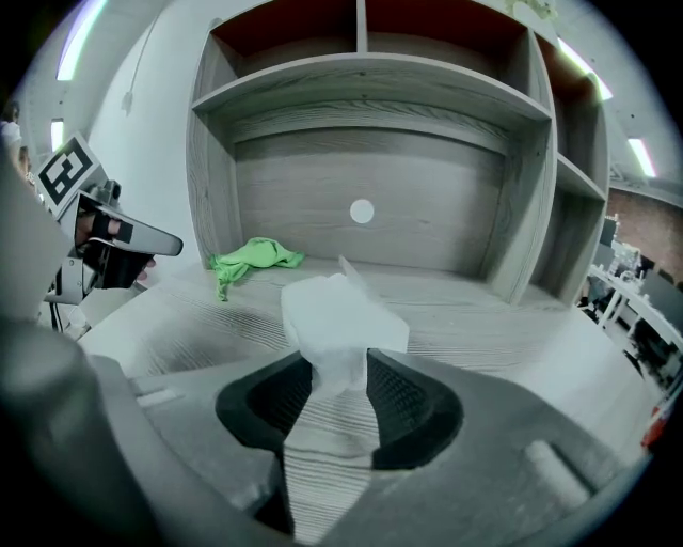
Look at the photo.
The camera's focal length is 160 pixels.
How much farther into the scene does the point at (311, 250) lie than the point at (482, 306)? Use centimeters. Answer in a sentence. It's 15.7 cm farther away.
Estimate how far the point at (469, 338) lies from the point at (264, 350) in the physical scene. Use centimeters. Tell me briefly. roughly 24.2 cm
What distance separates the point at (469, 338) from the camera? Use centimeters. Tell me briefly. Depth: 16.5 cm.
What's the straight distance from the point at (475, 302) over to the point at (311, 250)? Use centimeters. Tell me briefly. 35.1 cm or so.
Given the point at (374, 153) and the point at (264, 350), return the one farther from the camera. Answer in a sentence. It would be the point at (374, 153).
Give me the direct distance from the point at (250, 131) to the point at (374, 153). Use centimeters. Tell me briefly. approx 27.5 cm
